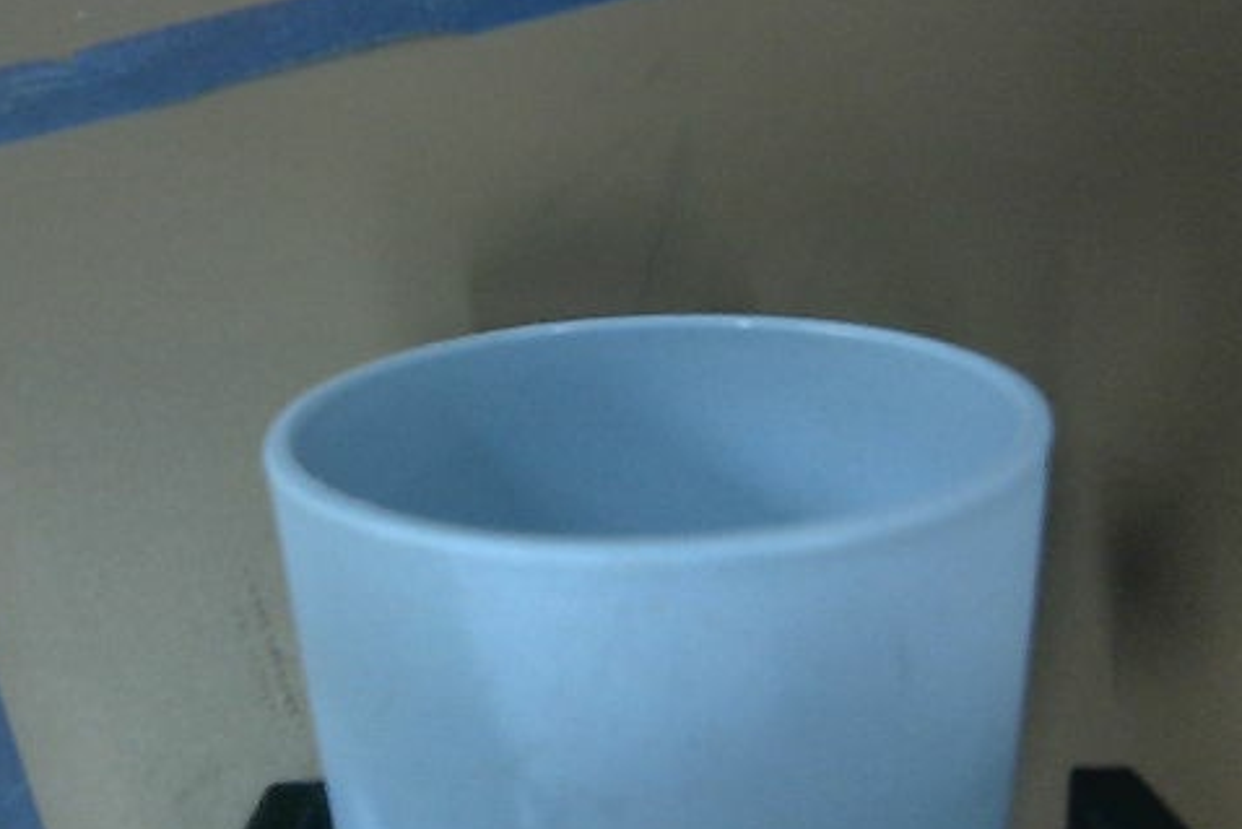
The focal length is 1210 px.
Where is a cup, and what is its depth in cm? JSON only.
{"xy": [663, 596], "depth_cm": 10.4}
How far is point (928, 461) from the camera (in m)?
0.153
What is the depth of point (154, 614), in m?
0.173
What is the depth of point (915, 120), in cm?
16.2
